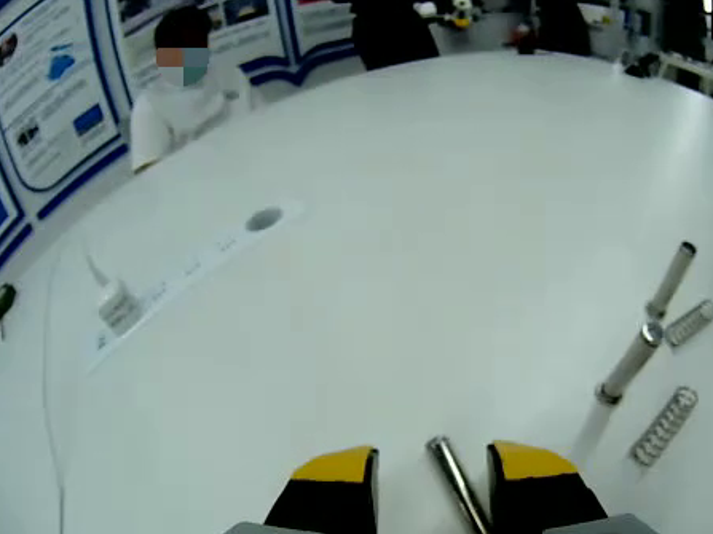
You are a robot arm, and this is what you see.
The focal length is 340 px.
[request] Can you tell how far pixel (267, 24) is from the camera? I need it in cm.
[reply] 157.8 cm.
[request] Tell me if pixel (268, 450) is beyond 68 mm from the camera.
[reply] Yes.
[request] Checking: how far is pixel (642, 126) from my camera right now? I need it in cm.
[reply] 39.0 cm.
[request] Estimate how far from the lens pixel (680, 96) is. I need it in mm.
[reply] 597 mm.
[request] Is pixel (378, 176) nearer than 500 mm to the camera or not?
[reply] Yes.
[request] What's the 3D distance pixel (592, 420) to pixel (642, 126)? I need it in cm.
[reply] 55.5 cm.
